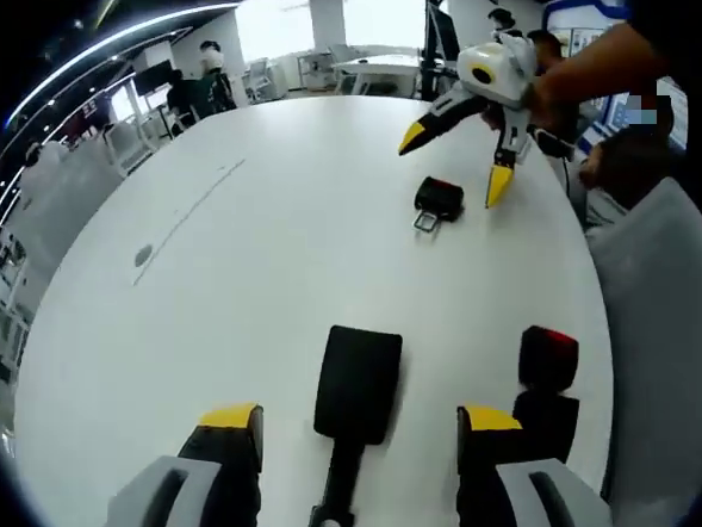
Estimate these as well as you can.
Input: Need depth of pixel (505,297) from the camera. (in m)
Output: 0.21 m from the camera.
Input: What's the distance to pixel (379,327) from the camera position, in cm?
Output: Somewhere near 20 cm.
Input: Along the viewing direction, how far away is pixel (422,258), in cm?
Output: Pixel (422,258) sits about 24 cm away.
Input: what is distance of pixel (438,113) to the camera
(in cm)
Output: 25 cm from the camera.
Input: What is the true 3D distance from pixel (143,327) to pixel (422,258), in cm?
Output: About 31 cm, straight-line.
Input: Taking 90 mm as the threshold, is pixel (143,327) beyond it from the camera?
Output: yep
